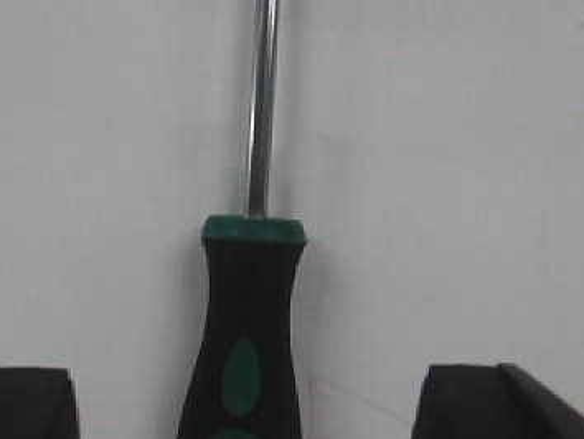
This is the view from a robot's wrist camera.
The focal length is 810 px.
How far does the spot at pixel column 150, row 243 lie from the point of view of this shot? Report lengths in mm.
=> approx. 226 millimeters
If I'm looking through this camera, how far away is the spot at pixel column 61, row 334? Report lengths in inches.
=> approx. 8.9 inches
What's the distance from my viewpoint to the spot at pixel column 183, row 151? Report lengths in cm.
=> approx. 22.5 centimeters
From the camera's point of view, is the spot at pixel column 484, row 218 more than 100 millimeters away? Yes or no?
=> yes
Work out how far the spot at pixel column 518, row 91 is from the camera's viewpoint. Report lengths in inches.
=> approx. 8.8 inches
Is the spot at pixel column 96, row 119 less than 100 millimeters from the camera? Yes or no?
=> no
